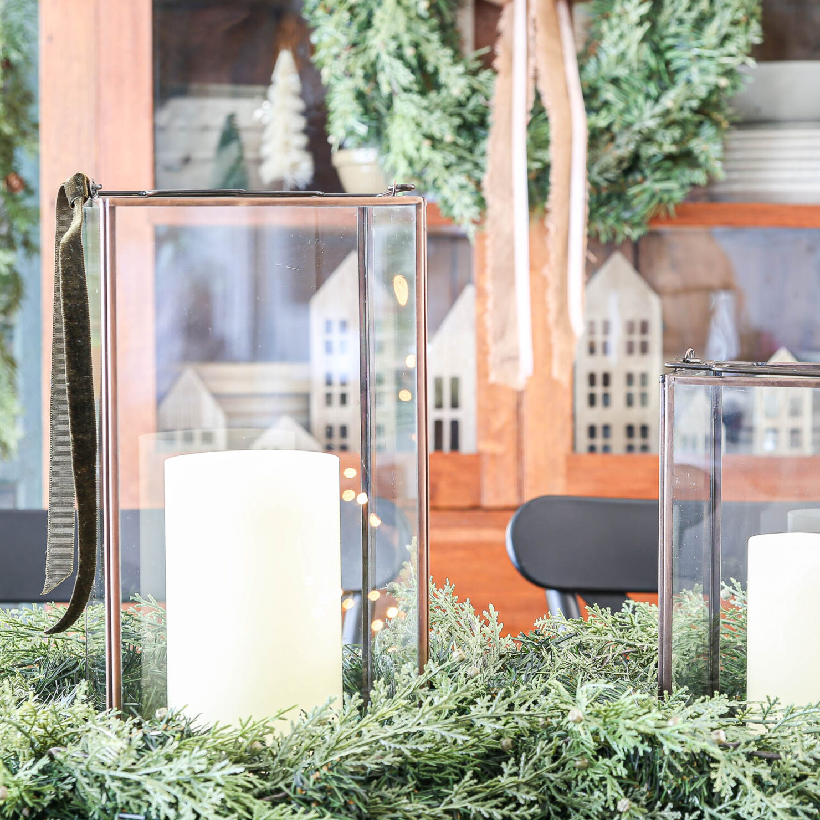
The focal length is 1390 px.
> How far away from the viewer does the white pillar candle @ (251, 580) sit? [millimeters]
789 millimeters
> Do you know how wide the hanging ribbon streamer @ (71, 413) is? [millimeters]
24 millimeters
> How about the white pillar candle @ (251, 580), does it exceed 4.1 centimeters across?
yes
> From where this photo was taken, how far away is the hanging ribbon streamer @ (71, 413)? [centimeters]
78.3 centimeters
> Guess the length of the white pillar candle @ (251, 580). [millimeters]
150 millimeters
